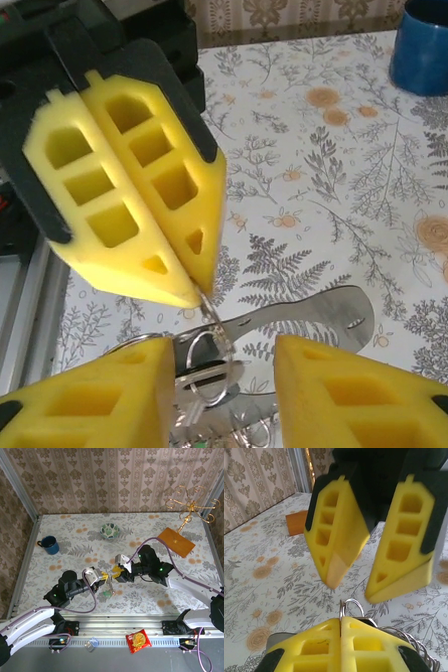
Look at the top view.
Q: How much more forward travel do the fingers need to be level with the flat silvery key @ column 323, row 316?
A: 161 millimeters.
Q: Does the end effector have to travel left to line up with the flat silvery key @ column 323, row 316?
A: No.
